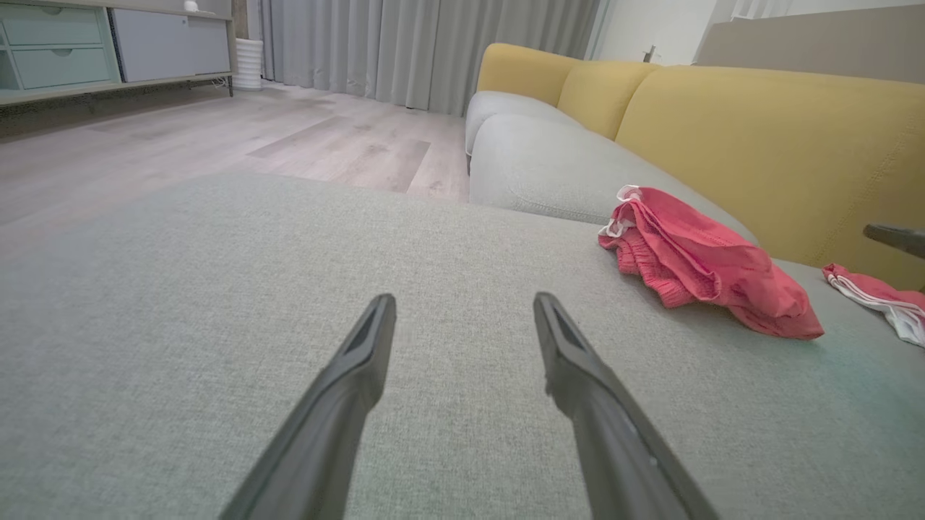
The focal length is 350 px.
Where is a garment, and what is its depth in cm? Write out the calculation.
Pixel: (689, 255)
Opposite edges: (611, 218), (817, 337)
Size in the image = √((817 − 611)² + (337 − 218)²) = 238 px
Actual size ≈ 19.9 cm
Distance = focal length × actual size ÷ size in the image = 350 × 19.9 ÷ 238 = 29.3 cm
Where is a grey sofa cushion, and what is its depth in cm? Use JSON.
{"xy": [551, 170], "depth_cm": 75.7}
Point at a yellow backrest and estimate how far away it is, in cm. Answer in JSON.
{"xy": [795, 145], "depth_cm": 70.9}
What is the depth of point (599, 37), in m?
2.924
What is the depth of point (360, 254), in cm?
29.4
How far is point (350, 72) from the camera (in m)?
3.365
